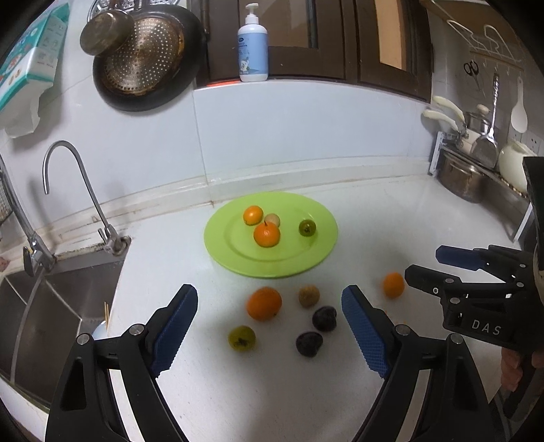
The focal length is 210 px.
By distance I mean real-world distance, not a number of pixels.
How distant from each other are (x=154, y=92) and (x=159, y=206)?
9.71 inches

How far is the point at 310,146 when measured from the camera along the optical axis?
45.5 cm

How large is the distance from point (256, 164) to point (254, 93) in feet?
0.511

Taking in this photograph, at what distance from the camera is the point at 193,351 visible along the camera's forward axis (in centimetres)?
19.3

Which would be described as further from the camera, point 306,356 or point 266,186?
point 266,186

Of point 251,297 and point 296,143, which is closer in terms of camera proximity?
point 251,297

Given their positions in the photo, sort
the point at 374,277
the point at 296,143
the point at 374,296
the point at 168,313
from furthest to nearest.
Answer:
the point at 296,143 > the point at 374,277 > the point at 374,296 > the point at 168,313

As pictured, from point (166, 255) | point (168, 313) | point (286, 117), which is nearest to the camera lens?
point (168, 313)

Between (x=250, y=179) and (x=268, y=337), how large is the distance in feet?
1.079

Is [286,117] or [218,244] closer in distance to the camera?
[218,244]

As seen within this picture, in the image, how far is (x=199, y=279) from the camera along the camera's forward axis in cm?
28.2

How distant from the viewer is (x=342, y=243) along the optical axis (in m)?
0.331

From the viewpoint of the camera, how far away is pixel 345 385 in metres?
0.155

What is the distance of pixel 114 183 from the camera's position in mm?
368

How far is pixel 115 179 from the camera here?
1.199 feet

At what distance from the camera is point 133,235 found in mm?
375

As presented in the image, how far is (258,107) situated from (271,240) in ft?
0.872

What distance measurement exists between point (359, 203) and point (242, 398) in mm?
416

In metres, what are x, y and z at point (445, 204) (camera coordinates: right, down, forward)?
(0.473, -0.052, 0.429)

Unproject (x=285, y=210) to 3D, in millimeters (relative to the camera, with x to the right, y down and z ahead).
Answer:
(26, -19, 400)

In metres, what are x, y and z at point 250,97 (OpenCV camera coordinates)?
(-0.042, -0.243, 0.360)

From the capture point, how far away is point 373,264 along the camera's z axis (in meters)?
0.289

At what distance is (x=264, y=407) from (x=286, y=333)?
90 millimetres
